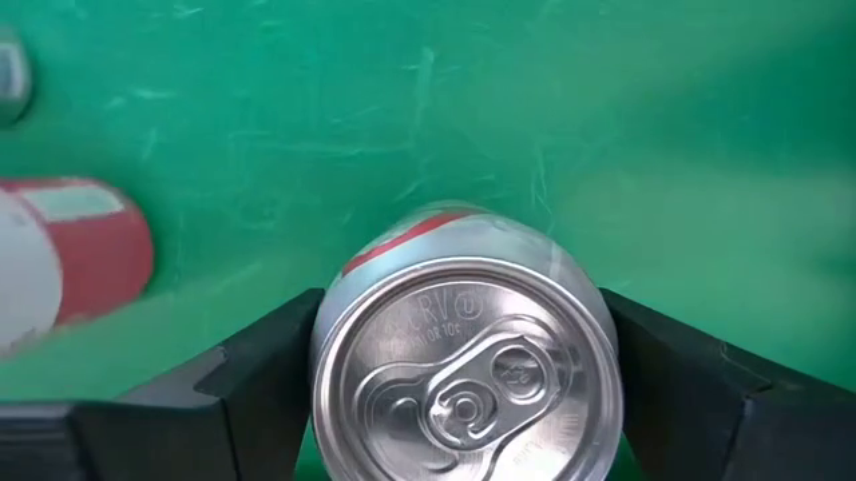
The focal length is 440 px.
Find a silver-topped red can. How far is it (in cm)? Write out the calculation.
Location: (470, 368)
Opposite edges: (310, 341), (617, 341)
Span in pixels = 617 − 310 = 307 px
Real span ≈ 6.0 cm
Depth = focal length × real span ÷ span in pixels = 440 × 6.0 ÷ 307 = 8.6 cm
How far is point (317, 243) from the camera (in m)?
0.21
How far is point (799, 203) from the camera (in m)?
0.20
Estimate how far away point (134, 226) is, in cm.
20.2
